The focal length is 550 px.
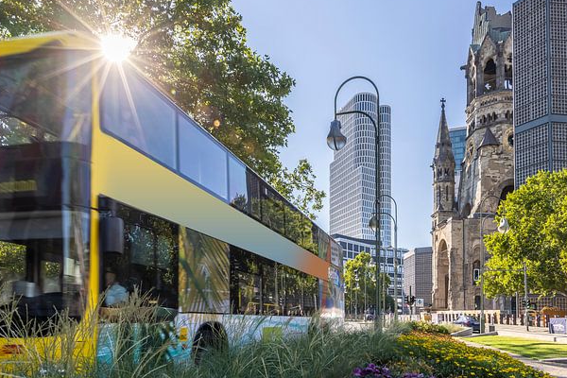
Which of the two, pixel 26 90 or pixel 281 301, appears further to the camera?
pixel 281 301

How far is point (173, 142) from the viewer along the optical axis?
7.87 meters

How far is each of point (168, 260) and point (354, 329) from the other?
13.6ft

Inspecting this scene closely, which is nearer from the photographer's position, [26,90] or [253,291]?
[26,90]

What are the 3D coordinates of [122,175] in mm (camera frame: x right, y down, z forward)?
(-1811, -154, 6113)

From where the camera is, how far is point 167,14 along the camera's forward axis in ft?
55.0

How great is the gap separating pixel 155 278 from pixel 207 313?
1.59 m

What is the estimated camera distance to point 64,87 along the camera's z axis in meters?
5.96

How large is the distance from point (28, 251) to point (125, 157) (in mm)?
1558

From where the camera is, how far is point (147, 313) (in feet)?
16.0

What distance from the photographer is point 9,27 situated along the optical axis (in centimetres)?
1354

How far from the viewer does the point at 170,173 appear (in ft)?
24.9

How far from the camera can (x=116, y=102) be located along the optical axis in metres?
6.33

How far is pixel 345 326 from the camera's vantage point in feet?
30.9

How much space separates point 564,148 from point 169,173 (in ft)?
249

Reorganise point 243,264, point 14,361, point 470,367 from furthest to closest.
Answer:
point 243,264, point 470,367, point 14,361

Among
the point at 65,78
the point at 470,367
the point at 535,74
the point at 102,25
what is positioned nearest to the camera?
the point at 65,78

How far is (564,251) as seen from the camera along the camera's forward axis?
1648 inches

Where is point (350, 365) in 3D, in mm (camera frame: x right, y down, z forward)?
(720, 1921, 6107)

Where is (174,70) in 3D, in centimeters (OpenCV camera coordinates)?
(-328, -355, 1637)

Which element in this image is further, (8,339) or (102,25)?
(102,25)

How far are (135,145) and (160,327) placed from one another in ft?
8.22

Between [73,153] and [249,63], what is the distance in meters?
12.6
